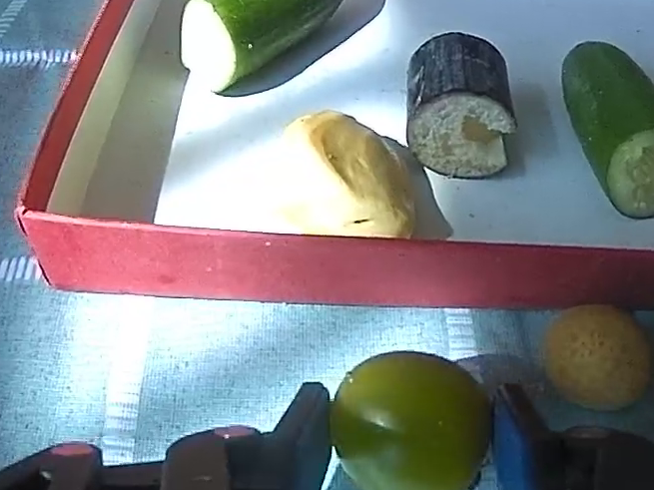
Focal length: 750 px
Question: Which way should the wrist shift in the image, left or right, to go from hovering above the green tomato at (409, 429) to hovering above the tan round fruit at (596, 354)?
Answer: right

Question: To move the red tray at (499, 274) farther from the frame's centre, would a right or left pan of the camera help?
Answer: left

